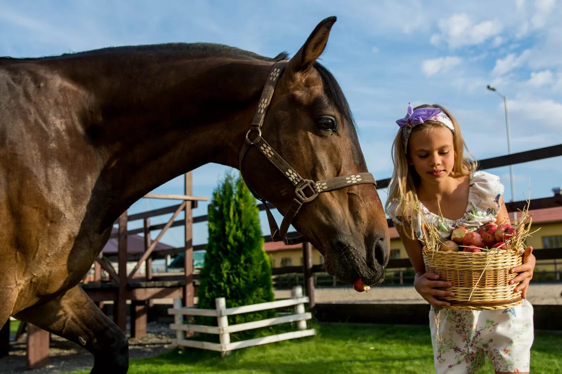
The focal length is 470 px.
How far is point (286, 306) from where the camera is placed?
20.0 ft

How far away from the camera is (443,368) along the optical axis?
2137 mm

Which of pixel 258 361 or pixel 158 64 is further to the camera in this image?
pixel 258 361

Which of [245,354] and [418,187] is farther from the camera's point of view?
[245,354]

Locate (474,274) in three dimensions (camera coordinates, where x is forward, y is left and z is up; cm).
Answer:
(186, -76, -34)

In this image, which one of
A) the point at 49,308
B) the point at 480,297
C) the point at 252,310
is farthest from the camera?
the point at 252,310

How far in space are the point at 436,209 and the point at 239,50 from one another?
1274 millimetres

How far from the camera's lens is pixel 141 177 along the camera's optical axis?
91.1 inches

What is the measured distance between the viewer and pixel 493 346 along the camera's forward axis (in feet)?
6.69

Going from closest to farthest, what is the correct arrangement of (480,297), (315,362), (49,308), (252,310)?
(480,297), (49,308), (315,362), (252,310)

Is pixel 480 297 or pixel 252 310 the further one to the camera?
pixel 252 310

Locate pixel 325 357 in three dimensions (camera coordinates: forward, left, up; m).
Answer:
(4.97, -0.47, -1.79)

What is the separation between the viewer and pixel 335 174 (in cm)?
203

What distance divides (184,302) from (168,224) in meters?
1.27

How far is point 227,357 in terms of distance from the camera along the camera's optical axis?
5.39 meters

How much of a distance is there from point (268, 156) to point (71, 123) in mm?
921

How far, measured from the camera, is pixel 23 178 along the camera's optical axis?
77.4 inches

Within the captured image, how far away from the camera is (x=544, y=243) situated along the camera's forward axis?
24.6 metres

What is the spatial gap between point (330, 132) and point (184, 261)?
5906 millimetres

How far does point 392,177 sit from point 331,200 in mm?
623

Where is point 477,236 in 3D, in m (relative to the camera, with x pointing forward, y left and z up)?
(1.96, -0.82, -0.20)

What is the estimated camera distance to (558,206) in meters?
4.85

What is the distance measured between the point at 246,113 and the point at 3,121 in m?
1.04
